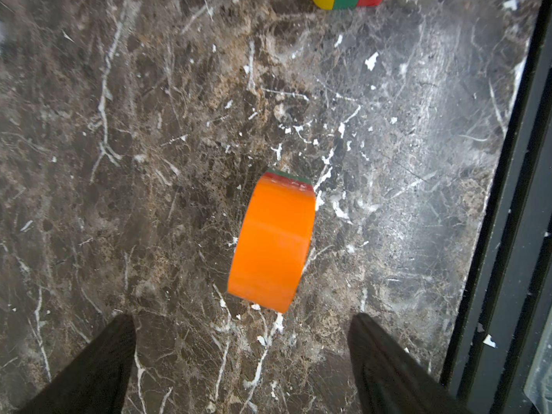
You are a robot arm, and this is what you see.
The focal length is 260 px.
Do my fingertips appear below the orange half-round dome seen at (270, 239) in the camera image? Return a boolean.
True.
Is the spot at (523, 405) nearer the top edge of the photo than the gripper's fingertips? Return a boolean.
False.
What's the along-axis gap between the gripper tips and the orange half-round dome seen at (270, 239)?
Roughly 33 mm.
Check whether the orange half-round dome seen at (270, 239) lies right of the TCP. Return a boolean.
True
